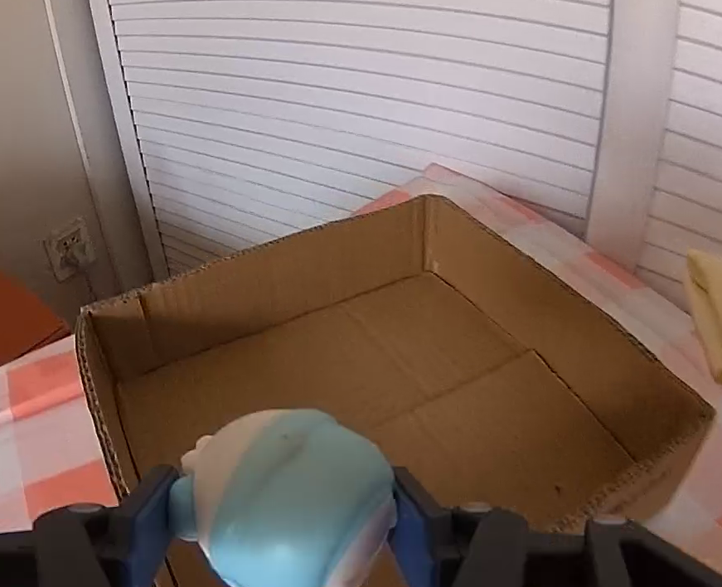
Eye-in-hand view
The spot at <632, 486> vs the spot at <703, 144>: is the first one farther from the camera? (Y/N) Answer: N
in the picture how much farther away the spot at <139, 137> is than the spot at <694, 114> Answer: 51.6cm
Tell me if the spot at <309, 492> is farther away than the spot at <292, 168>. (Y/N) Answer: N
